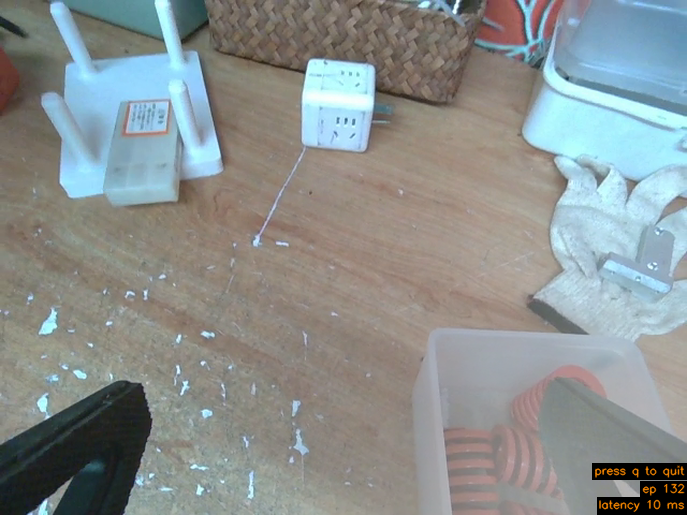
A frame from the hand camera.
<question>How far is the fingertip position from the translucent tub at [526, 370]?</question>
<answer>17.4 cm</answer>
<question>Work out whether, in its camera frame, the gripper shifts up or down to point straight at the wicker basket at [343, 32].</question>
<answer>up</answer>
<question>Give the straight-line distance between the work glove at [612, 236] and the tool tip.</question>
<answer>32.9 cm</answer>
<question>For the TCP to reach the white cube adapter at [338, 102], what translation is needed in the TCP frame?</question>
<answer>left: 0.7 cm, up: 3.3 cm and forward: 27.4 cm</answer>
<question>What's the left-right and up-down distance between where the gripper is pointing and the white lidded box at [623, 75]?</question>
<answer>right: 21.1 cm and up: 5.3 cm</answer>
